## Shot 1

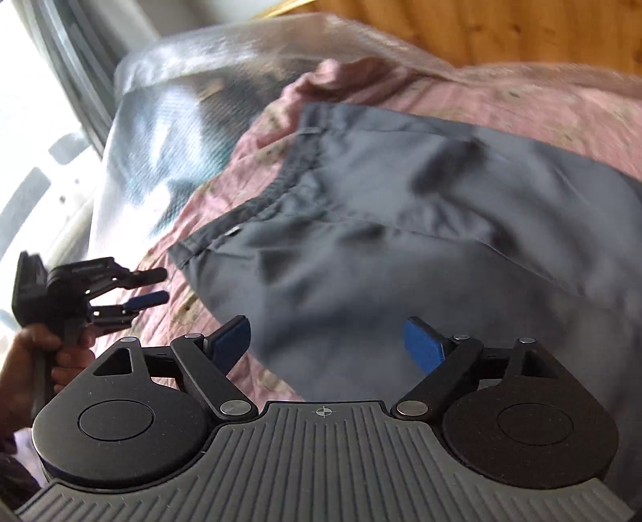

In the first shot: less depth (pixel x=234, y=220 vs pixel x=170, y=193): pixel x=234, y=220
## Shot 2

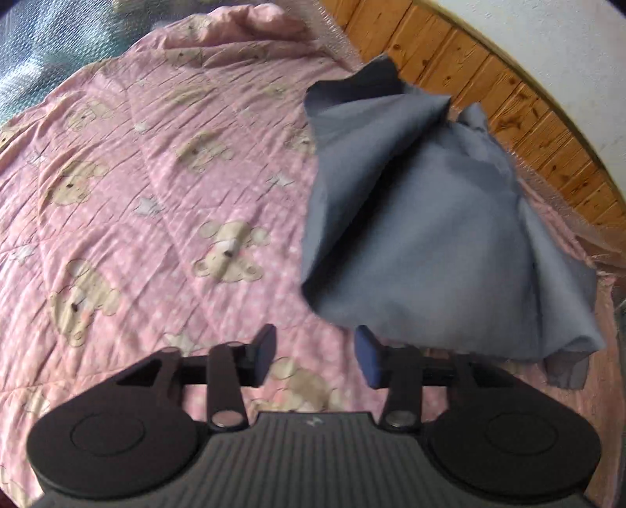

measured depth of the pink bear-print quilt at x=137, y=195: 0.215 metres
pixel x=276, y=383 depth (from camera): 0.188 metres
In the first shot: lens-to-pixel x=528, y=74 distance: 0.295 metres
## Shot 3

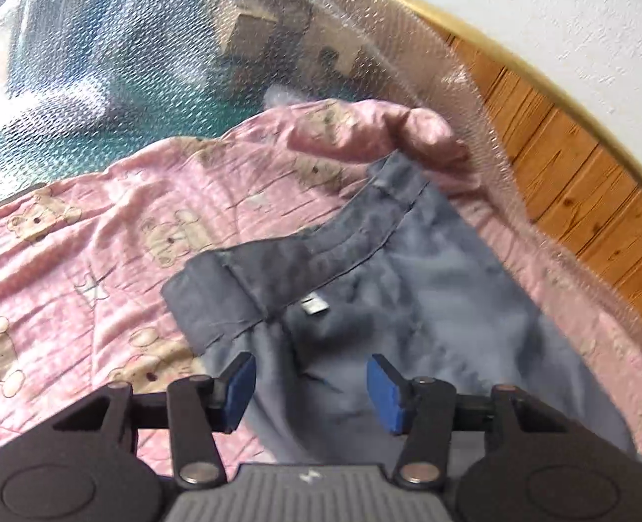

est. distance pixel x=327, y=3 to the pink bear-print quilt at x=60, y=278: 0.467 metres
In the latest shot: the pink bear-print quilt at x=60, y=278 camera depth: 0.216 metres
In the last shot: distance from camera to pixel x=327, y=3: 0.425 metres
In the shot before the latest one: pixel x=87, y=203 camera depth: 0.194 metres
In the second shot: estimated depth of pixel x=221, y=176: 0.254 metres
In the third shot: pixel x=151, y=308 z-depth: 0.234 metres
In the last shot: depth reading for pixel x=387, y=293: 0.317 metres
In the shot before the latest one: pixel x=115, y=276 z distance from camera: 0.179 metres
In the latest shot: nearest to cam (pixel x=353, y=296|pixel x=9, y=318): pixel x=9, y=318
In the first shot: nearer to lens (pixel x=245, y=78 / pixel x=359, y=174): pixel x=359, y=174
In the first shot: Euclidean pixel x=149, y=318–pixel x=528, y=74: 0.615 metres
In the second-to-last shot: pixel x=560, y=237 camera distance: 0.542 metres
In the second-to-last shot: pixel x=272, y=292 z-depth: 0.219 metres
